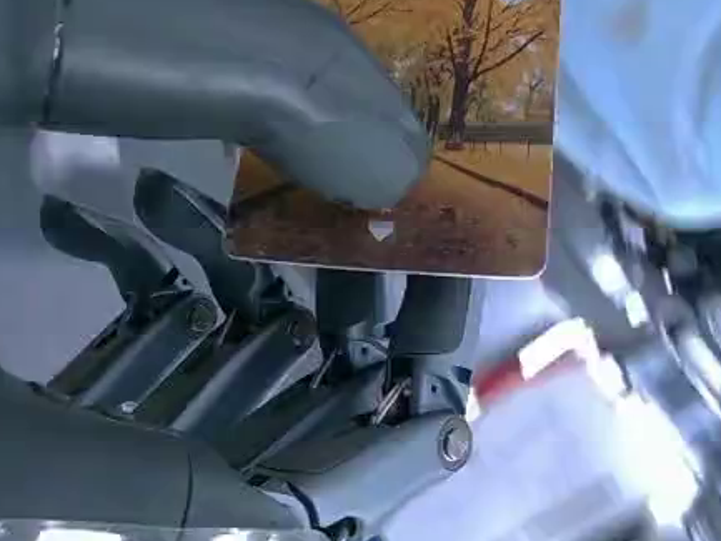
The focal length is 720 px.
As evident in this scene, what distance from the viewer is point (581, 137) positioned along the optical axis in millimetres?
743

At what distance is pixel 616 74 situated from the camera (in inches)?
27.73

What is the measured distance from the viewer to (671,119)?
27.18 inches

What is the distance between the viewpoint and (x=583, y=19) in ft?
2.32

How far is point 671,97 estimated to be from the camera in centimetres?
68.5

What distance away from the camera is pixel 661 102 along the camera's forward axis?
69.1 cm

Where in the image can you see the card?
(423, 67)

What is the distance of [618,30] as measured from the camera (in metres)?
0.69
